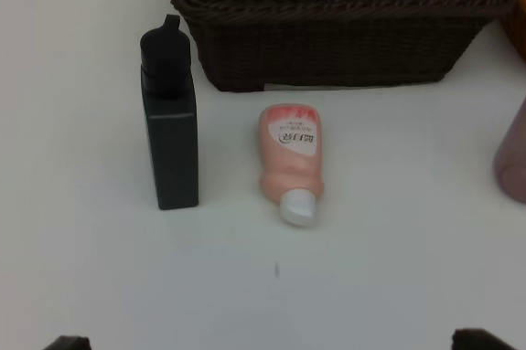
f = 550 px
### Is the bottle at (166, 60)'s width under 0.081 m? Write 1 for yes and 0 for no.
1

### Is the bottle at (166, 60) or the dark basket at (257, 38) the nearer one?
The bottle

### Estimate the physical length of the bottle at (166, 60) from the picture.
0.140 m

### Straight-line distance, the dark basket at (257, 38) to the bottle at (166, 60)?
0.142 m

